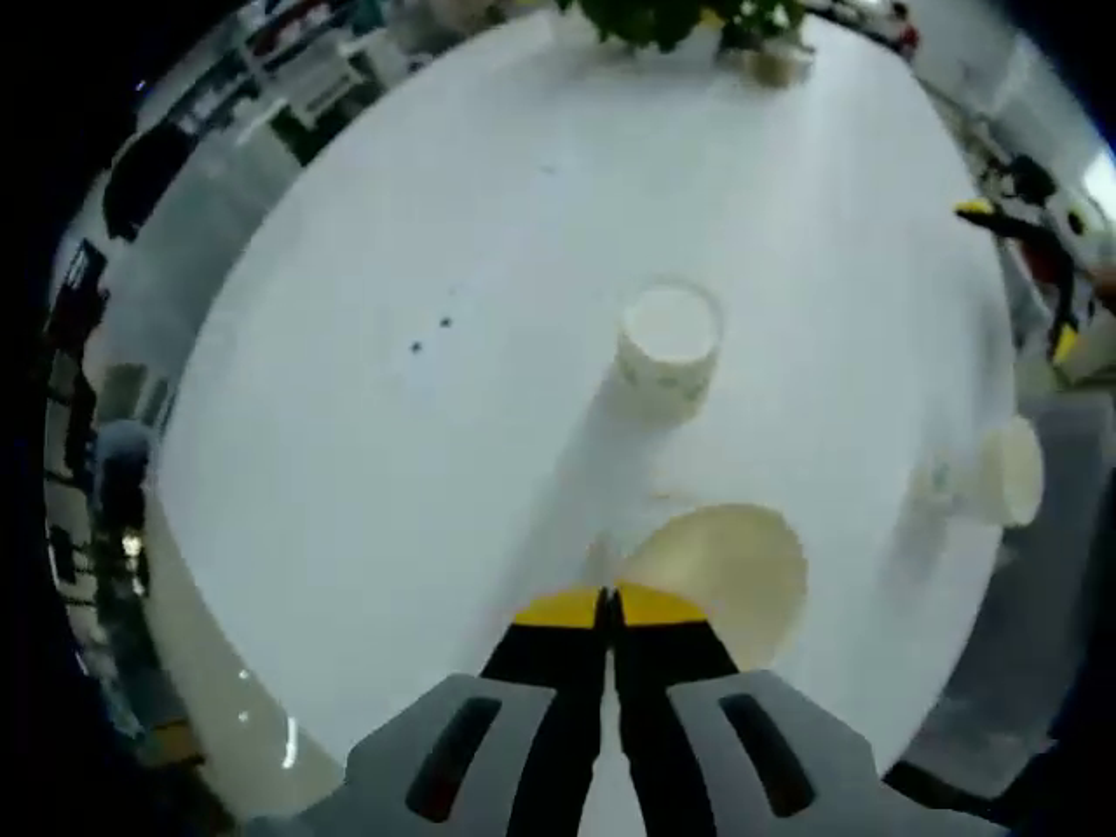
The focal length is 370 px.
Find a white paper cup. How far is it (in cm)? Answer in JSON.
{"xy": [668, 347], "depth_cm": 17.7}
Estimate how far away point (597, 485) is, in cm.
24.9
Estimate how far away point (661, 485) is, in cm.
24.5
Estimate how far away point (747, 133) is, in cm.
31.4
